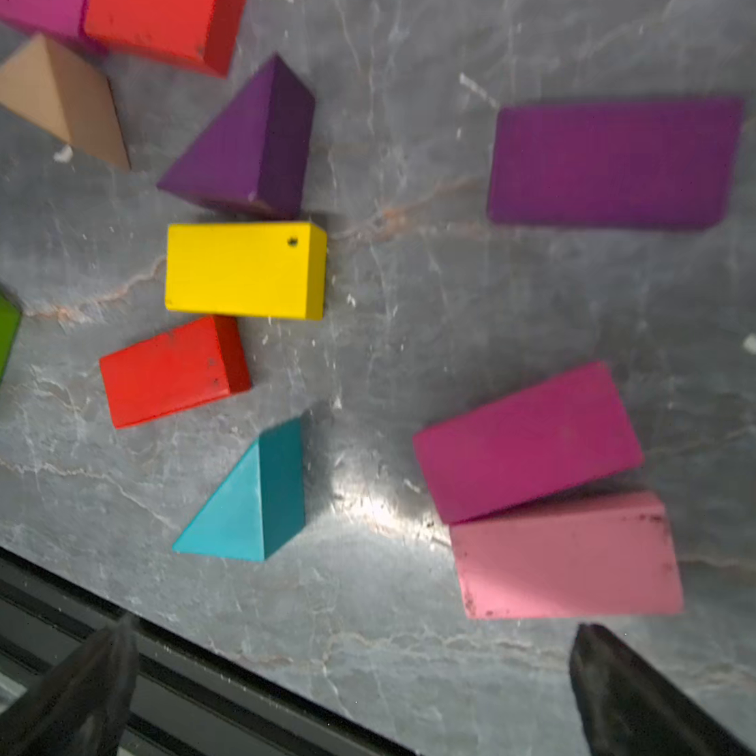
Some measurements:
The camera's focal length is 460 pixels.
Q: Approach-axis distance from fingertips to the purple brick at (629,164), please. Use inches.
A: 2.8 in
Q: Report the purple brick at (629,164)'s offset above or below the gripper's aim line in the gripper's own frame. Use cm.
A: up by 8.3 cm
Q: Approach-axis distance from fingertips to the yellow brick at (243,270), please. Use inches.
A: 3.9 in
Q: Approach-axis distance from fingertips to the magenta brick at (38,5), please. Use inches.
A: 6.6 in
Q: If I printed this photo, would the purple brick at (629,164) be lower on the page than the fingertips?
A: no
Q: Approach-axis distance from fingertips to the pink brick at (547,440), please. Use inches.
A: 2.0 in
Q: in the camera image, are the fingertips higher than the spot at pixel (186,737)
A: yes
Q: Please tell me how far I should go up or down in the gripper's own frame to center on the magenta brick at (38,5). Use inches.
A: up by 5.3 in
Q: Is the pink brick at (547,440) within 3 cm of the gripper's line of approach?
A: no
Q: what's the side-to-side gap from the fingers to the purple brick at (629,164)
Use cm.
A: right by 7.2 cm
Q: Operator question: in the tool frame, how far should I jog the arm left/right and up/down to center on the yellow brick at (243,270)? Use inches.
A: left by 1.6 in and up by 2.0 in
